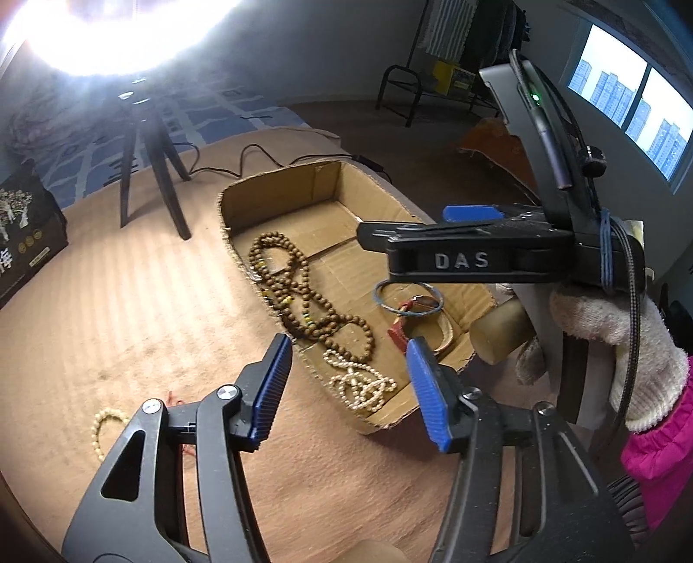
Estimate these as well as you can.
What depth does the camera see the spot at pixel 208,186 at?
It's 34.0cm away.
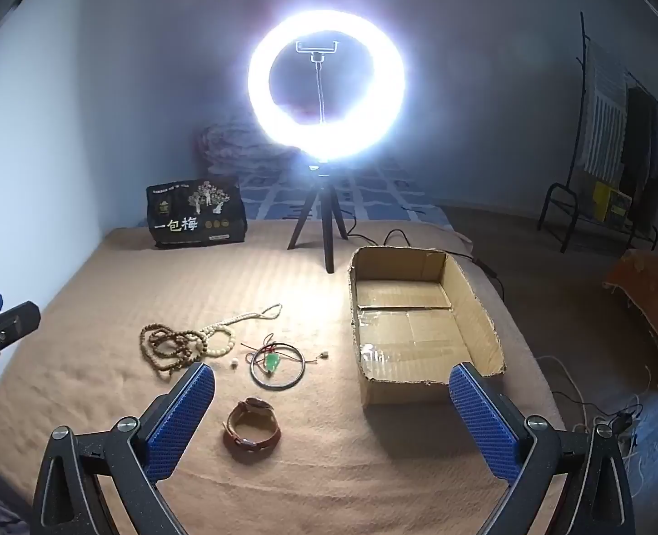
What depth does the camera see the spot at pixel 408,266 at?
It's 46.6cm away.
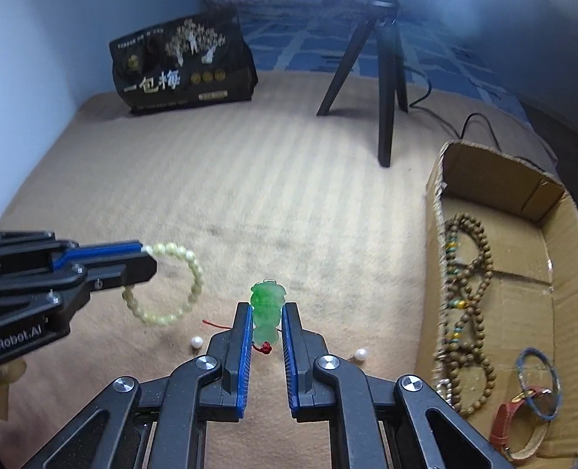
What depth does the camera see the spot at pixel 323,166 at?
It's 27.6cm away.
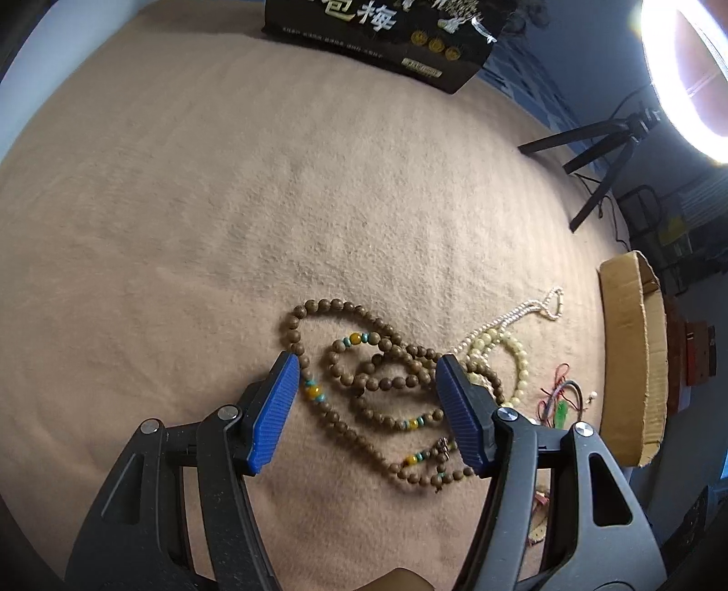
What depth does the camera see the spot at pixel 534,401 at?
It's 17.1cm away.
